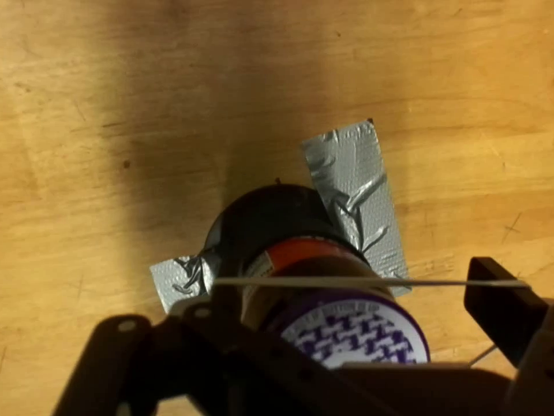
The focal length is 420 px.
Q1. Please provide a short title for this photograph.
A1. Gripper Above a Jar and Tape

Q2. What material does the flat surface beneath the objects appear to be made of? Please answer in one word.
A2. Wood

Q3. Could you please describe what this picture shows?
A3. A black gripper is positioned around a jar-like container with a purple and white patterned lid, beside a round black object and pieces of silver tape on a light wooden surface.

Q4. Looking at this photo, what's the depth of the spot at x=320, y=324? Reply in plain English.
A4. The depth is 15.3 centimeters.

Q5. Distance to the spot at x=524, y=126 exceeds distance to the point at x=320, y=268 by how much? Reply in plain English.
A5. The spot at x=524, y=126 is farther by 9.8 centimeters.

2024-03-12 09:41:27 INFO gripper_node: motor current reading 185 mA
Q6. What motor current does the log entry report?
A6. The log entry reports a motor current of 185 mA.

